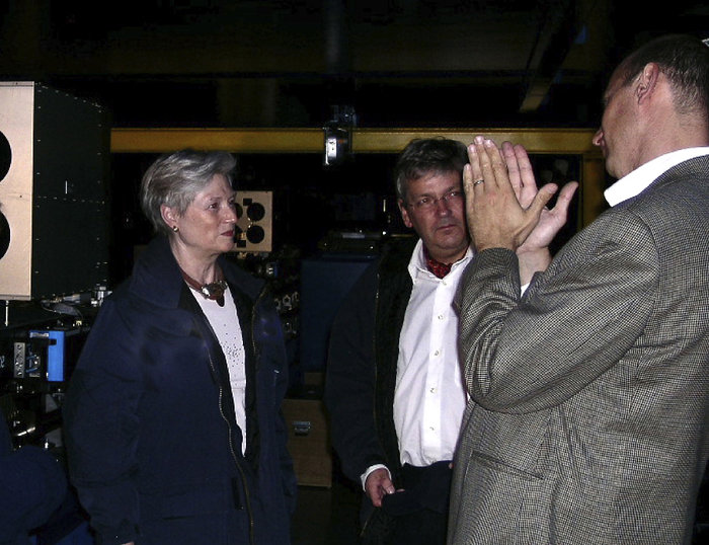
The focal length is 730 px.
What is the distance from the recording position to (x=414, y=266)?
7.97ft

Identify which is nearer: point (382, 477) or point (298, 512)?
point (382, 477)

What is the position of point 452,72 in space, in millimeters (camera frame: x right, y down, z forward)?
(715, -1462, 5371)

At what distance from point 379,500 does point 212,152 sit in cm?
131

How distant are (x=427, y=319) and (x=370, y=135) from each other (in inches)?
213

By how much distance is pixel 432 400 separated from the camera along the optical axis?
222 cm

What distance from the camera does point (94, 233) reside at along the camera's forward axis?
2996 millimetres

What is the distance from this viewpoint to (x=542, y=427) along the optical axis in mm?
1261

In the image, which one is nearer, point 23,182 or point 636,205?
point 636,205

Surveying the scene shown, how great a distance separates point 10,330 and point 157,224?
635 mm

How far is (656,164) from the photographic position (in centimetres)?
131

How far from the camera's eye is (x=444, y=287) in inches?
91.6

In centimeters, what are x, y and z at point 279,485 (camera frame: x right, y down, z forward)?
(-25, 71, 243)

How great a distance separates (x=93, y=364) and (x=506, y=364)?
1404 millimetres

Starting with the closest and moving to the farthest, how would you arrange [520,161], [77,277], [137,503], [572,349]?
[572,349] → [520,161] → [137,503] → [77,277]

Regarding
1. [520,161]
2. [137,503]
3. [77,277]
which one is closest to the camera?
[520,161]

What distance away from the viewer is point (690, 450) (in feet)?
4.09

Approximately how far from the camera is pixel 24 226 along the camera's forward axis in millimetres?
2486

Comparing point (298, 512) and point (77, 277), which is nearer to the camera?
point (77, 277)

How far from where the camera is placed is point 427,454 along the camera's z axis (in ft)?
7.24

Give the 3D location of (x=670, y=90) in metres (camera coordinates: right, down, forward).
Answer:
(0.57, -0.33, 1.33)

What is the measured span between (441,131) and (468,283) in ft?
21.0

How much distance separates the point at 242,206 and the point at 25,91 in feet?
14.0
